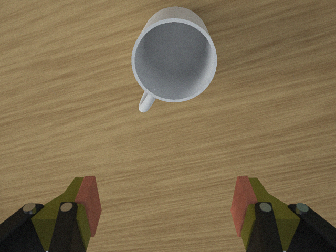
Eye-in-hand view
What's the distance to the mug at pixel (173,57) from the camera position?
roughly 11.7in
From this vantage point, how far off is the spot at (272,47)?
roughly 11.4in
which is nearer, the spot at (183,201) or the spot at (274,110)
the spot at (274,110)
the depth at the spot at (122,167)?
roughly 15.8in
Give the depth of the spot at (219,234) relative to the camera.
roughly 19.2in
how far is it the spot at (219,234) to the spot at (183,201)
roughly 4.7in
